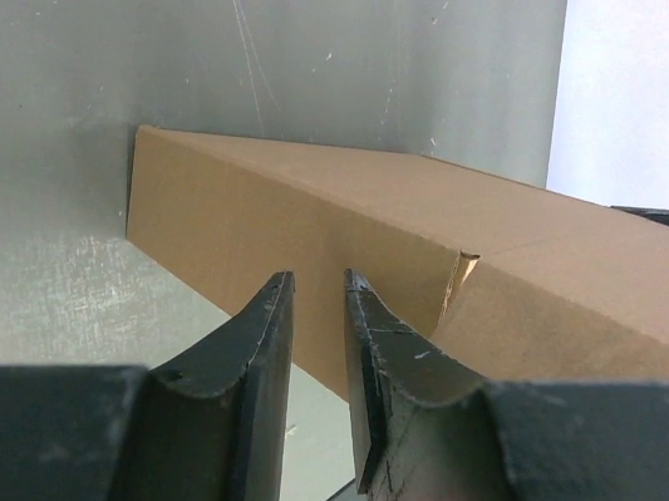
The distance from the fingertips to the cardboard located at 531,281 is 6 centimeters.
